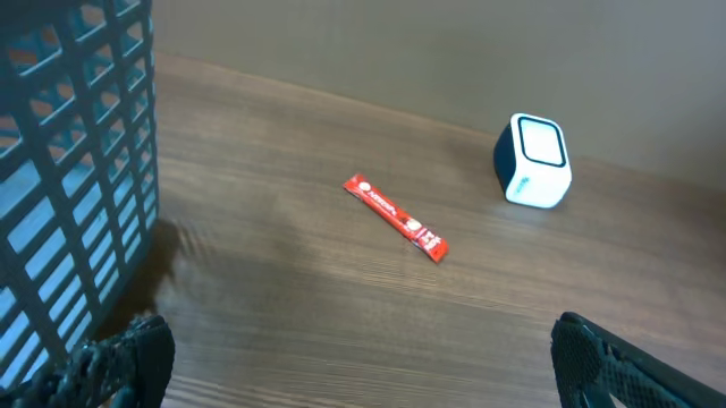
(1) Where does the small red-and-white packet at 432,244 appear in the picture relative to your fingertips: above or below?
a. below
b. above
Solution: b
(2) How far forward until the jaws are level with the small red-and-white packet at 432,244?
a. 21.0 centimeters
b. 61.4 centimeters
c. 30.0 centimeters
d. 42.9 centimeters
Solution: c
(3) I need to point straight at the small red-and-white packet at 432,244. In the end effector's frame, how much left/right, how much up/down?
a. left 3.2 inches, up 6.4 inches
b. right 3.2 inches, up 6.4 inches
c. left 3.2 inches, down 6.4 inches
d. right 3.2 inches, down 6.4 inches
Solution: d
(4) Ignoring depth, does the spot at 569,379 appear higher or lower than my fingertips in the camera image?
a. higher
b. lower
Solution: b
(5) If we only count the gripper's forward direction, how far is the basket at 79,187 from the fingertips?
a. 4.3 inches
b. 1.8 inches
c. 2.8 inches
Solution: a
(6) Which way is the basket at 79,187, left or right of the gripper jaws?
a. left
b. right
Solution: a
